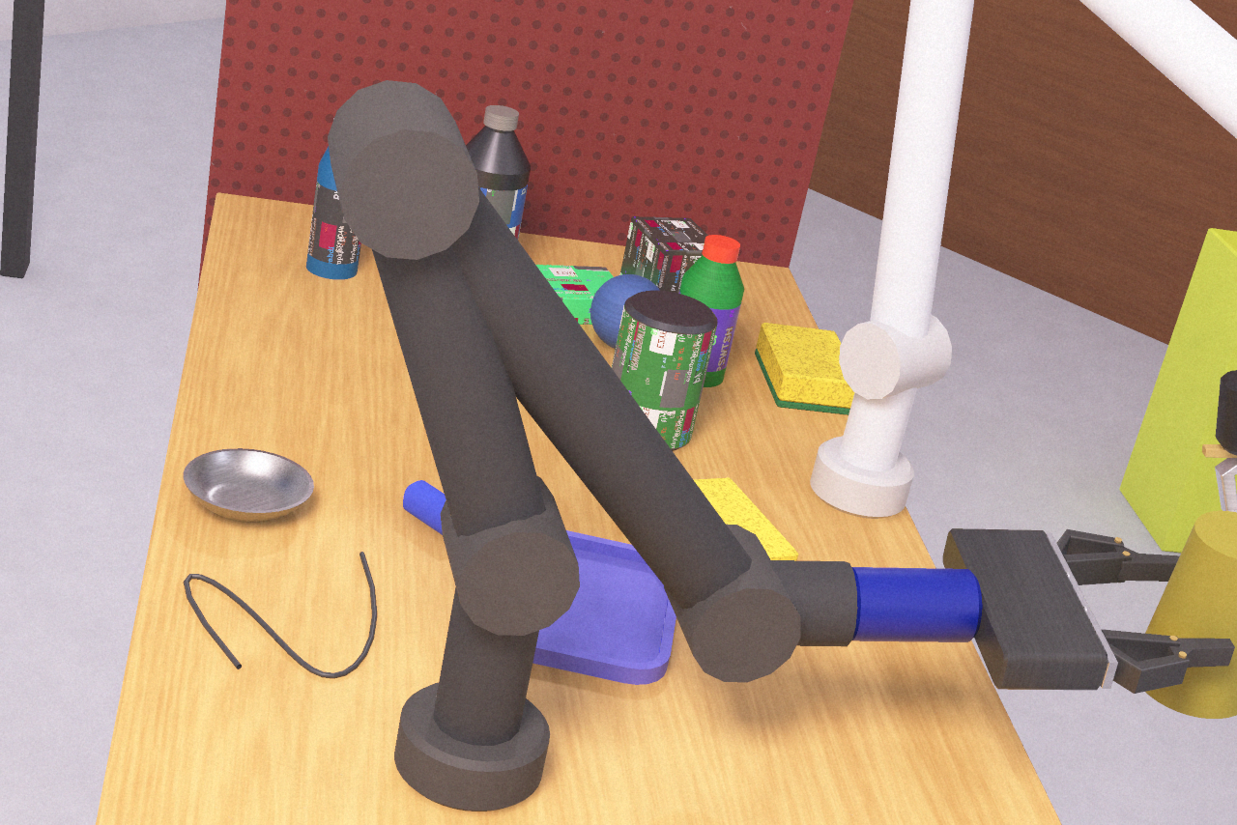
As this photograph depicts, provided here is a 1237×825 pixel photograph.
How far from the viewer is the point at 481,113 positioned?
1.877 meters

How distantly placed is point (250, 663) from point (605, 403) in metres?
0.308

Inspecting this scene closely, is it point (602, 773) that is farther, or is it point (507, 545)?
point (602, 773)

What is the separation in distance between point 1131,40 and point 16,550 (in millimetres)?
2066

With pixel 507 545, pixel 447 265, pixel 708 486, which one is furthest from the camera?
pixel 708 486

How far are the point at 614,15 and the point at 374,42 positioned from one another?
0.751ft

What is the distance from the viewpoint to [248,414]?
1456 mm

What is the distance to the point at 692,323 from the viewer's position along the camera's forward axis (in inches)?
58.54

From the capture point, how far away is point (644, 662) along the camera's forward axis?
4.099ft

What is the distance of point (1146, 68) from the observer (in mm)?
4396

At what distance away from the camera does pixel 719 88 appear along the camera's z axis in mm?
1893

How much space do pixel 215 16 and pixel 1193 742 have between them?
3.542 m

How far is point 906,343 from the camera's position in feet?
4.708

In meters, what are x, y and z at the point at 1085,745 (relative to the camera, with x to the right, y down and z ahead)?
(0.706, 0.503, 2.931)

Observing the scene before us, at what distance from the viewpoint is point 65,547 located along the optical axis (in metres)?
2.894

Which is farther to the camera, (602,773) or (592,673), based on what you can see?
(592,673)

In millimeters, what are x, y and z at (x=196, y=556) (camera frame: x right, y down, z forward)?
(-276, 94, 1268)
